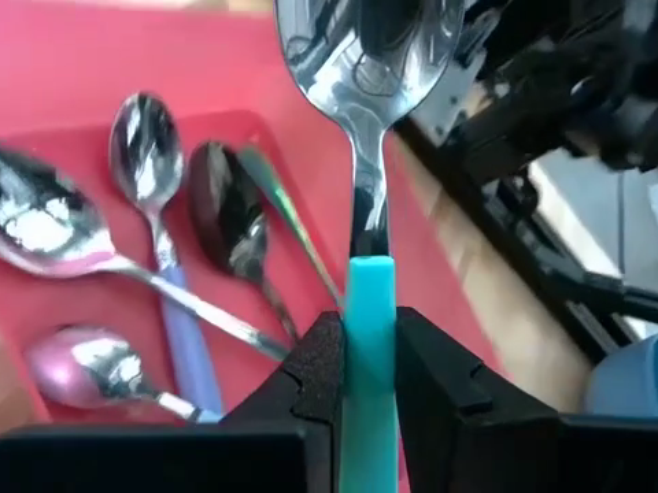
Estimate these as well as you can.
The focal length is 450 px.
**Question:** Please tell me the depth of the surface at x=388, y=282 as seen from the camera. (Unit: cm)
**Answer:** About 9.4cm

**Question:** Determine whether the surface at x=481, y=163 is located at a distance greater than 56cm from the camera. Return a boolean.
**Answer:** False

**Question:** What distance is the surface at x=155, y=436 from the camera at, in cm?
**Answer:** About 3.5cm

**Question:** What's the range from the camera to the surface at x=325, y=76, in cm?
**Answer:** About 10.7cm

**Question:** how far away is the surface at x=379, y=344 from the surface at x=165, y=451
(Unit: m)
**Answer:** About 0.062m

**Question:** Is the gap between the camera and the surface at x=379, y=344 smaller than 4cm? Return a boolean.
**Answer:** False

